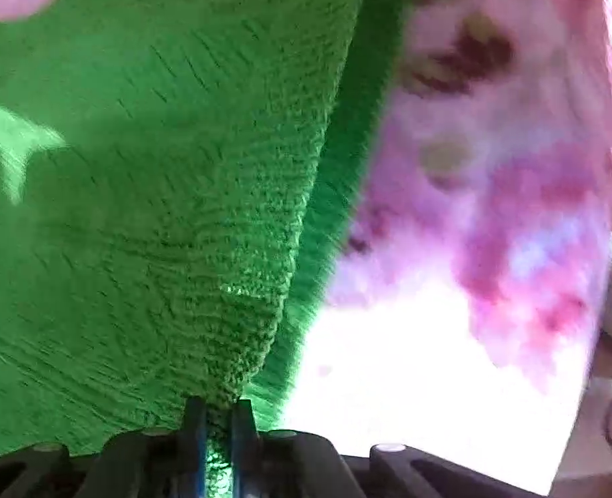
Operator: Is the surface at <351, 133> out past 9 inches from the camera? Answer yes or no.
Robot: no
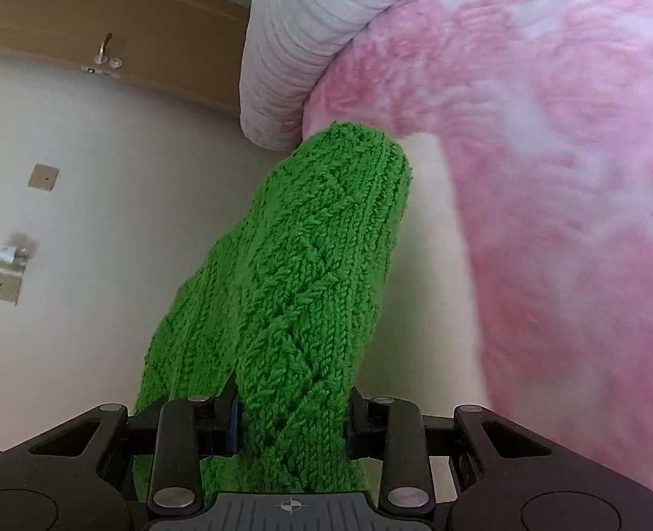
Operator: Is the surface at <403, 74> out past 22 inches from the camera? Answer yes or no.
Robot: no
